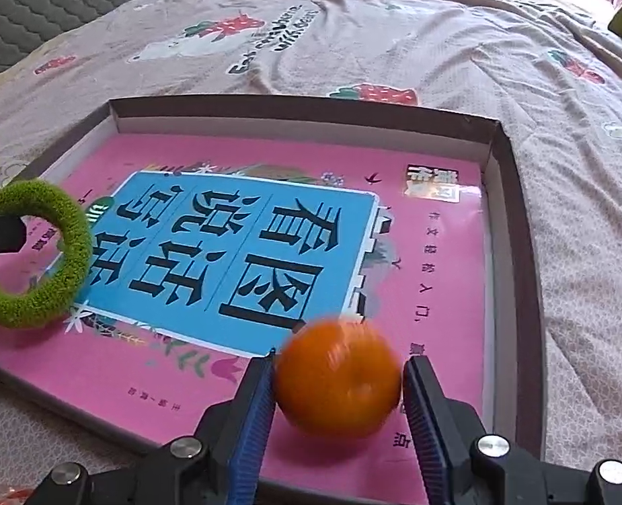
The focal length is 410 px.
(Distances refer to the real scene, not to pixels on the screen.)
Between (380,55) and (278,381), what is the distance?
1.254ft

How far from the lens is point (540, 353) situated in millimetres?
115

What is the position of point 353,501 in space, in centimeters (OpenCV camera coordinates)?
(0.9, 6.1, 8.8)

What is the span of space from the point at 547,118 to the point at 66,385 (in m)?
0.38

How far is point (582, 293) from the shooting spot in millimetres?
170

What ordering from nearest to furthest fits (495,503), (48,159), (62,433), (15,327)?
1. (495,503)
2. (62,433)
3. (15,327)
4. (48,159)

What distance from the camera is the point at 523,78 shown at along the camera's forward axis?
1.158ft

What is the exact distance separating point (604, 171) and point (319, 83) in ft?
0.82

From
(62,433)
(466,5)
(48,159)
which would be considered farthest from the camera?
(466,5)

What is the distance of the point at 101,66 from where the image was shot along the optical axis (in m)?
0.44

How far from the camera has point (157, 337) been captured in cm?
16.7

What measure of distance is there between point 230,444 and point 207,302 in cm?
10.7

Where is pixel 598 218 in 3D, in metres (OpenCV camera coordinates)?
(0.174, -0.022, 0.207)

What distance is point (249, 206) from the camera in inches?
8.93

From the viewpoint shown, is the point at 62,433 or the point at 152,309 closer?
the point at 62,433

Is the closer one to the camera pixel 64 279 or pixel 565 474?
pixel 565 474

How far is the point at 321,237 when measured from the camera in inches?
8.11

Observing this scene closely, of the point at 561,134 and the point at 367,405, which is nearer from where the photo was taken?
the point at 367,405

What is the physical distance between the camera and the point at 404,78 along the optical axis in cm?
35.3

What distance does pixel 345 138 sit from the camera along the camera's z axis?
26.6cm

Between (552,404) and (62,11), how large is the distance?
3.680ft

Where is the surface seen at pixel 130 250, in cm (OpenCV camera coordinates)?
(-9.8, -0.1, 20.8)
